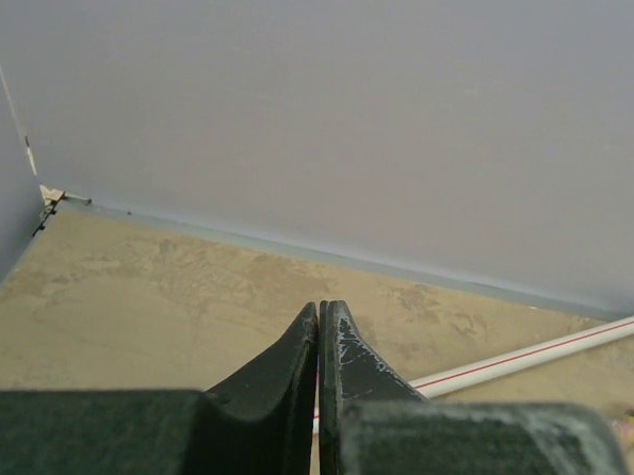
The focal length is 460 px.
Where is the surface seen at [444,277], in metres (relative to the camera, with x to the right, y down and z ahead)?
(0.192, 0.060, 0.674)

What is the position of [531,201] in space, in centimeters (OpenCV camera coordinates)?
(26.8, -4.5, 55.1)

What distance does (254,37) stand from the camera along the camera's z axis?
0.45 metres

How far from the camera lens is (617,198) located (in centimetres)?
53.0

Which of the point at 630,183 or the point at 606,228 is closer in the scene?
the point at 630,183

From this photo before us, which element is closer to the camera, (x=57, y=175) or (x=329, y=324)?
(x=329, y=324)

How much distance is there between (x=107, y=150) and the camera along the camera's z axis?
0.58 m

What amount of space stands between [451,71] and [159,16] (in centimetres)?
28.6

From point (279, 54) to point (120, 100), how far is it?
7.73 inches

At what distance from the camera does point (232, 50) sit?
459mm

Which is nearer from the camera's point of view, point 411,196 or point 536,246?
point 411,196

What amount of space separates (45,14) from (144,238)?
0.27 metres

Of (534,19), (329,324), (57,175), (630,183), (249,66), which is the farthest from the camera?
(57,175)

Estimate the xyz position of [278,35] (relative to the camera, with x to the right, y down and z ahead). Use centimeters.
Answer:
(-3.6, -19.4, 44.1)

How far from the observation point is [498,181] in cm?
53.5

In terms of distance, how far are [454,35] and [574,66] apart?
123 millimetres

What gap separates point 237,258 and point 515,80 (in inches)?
15.81

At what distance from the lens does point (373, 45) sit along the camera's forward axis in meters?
0.43

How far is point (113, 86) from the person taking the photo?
512 millimetres

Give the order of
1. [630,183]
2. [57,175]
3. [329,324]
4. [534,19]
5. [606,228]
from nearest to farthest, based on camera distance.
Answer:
[329,324] → [534,19] → [630,183] → [606,228] → [57,175]

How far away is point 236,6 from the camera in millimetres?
427

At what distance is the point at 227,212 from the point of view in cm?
63.6

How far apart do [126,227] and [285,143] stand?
25.4 cm
